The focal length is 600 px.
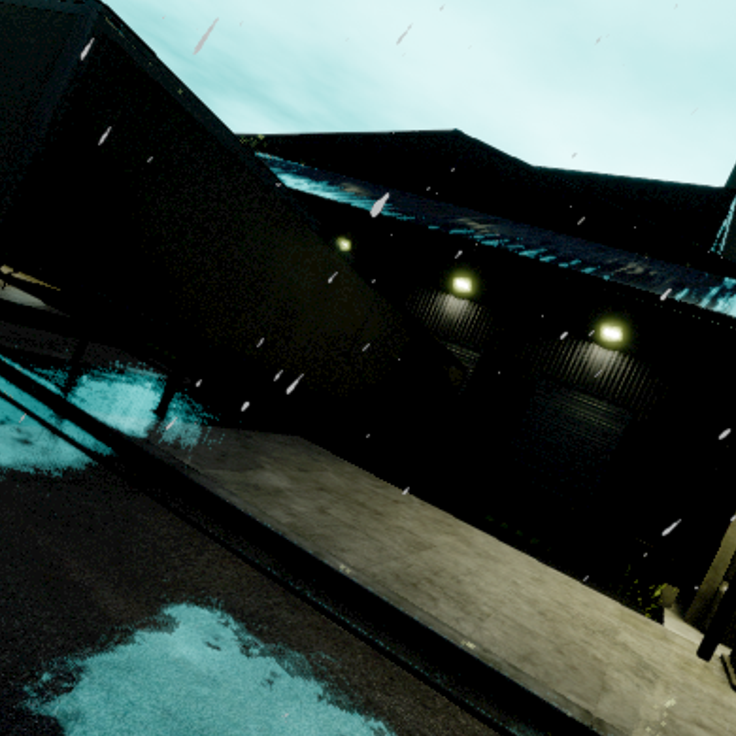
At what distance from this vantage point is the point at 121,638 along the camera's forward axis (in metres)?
3.86

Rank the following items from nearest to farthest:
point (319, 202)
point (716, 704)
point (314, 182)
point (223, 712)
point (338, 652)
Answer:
1. point (223, 712)
2. point (338, 652)
3. point (716, 704)
4. point (319, 202)
5. point (314, 182)

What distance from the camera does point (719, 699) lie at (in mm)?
6776

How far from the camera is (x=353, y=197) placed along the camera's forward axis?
17565 millimetres

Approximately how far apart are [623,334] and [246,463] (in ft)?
44.7

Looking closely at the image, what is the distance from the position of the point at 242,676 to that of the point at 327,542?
105 inches

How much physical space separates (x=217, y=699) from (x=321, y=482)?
224 inches

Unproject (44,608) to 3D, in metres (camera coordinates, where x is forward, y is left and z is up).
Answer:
(3.86, 2.14, -1.59)

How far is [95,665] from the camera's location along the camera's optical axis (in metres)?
3.51

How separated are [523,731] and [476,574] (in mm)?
3135

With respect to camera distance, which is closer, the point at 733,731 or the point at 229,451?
the point at 733,731

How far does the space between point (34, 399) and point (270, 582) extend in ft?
15.3

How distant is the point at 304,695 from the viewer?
4056 mm

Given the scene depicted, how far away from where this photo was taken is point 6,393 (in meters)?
7.90

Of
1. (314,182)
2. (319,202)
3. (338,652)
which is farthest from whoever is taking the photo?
(314,182)

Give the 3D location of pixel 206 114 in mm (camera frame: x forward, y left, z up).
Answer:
(8015, 2071, 3223)

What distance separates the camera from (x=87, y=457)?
6975mm

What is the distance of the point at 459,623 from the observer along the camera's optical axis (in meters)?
5.82

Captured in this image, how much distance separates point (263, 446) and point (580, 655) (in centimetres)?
586

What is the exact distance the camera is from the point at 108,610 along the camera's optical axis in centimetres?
413

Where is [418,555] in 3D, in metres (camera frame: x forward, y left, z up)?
(7.52, -0.64, -2.40)

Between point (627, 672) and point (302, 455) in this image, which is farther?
point (302, 455)
